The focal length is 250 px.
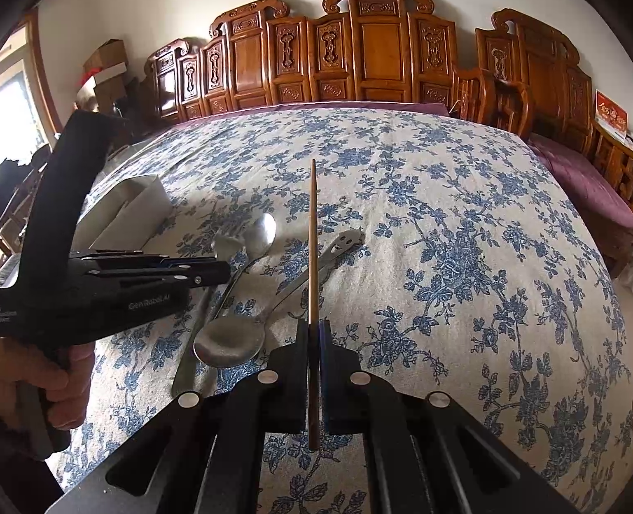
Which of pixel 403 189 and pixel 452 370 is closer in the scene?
pixel 452 370

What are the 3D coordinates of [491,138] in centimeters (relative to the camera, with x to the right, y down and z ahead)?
(35.3, -24.4, 38.1)

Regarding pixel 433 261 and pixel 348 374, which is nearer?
pixel 348 374

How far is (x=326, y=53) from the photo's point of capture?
3.060 ft

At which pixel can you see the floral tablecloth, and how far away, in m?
(459, 255), 0.193 m

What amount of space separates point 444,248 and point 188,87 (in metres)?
1.79

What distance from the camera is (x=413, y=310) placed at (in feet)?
0.54

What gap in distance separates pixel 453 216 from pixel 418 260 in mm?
77

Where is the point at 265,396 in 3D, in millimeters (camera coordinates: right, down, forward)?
(-16, 44, 70)

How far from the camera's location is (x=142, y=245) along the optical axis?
0.26 m

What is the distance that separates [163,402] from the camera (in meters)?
0.13

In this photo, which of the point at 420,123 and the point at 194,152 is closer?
the point at 420,123

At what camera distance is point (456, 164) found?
301mm

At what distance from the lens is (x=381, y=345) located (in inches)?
5.98

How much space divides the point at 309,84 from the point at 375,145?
3.223 ft

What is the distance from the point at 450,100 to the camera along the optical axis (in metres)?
0.86

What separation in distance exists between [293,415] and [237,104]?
154.8 centimetres

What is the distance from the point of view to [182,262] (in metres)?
0.17
